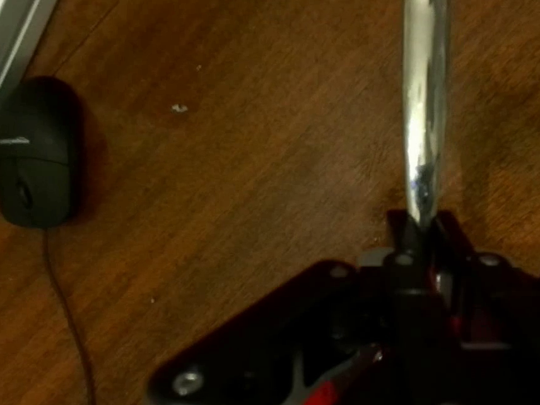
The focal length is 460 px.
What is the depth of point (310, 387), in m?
0.11
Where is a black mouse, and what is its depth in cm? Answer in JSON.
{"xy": [36, 152], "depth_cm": 30.5}
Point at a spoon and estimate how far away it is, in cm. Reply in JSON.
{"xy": [425, 77], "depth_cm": 13.8}
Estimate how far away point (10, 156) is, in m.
0.30
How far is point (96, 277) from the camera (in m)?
0.33
